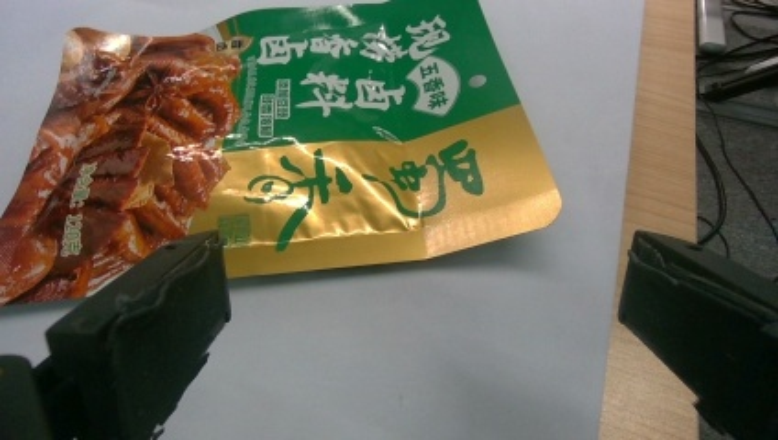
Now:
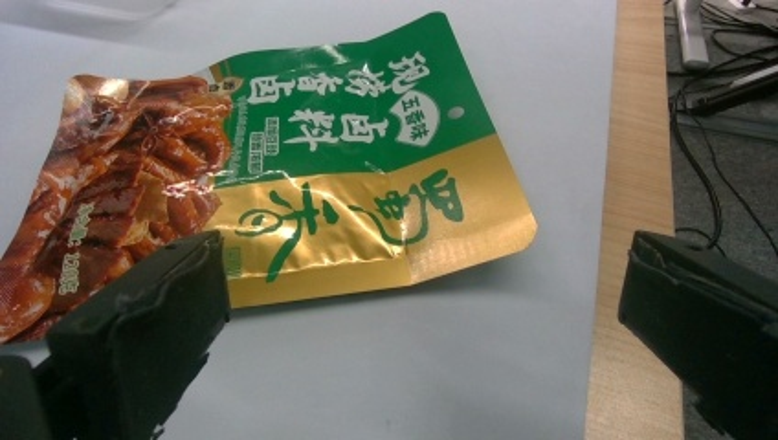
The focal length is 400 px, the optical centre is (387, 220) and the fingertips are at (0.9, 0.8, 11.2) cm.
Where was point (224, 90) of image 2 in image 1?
[232, 50]
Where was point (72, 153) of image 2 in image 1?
[73, 110]
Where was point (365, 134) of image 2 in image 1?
[381, 101]
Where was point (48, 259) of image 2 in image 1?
[49, 220]
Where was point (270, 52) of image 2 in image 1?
[281, 10]
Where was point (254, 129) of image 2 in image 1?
[264, 91]
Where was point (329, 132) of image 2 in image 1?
[343, 98]
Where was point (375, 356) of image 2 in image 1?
[387, 330]
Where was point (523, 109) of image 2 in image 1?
[546, 81]
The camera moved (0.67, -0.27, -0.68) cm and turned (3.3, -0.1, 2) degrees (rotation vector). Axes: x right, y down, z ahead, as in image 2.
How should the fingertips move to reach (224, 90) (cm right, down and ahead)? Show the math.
In image 1: (232, 50)
Lens distortion: small
With the camera's turn undone = (232, 50) rotated by (-3.3, 0.1, -2) degrees = (231, 82)
Disparity in y = 82 − 90 = -8 px, too small to triangulate
Depth by eye ≈ 22.3 cm
Right of the camera = (x − centre x) × depth / focal length = (224 − 387) × 22.3 / 400 = -9.1 cm
Down from the camera = (y − centre y) × depth / focal length = (90 − 220) × 22.3 / 400 = -7.2 cm
From the fingertips = (right, down, depth) − fingertips = (-9.1, -7.2, 22.3) − (0.9, 0.8, 11.2) = (-10.0, -8.0, 11.1) cm
Between the fingers? no
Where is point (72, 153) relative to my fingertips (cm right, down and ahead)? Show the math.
In image 1: (73, 110)
Lens distortion: small
With the camera's turn undone = (73, 110) rotated by (-3.3, 0.1, -2) degrees = (75, 145)
Disparity in y = 145 − 153 = -8 px, too small to triangulate
Depth by eye ≈ 21.0 cm
Right of the camera ≈ -16.8 cm
Down from the camera ≈ -3.6 cm
From the fingertips = (right, down, depth) − fingertips = (-16.8, -3.6, 21.0) − (0.9, 0.8, 11.2) = (-17.7, -4.4, 9.8) cm
Between the fingers? no
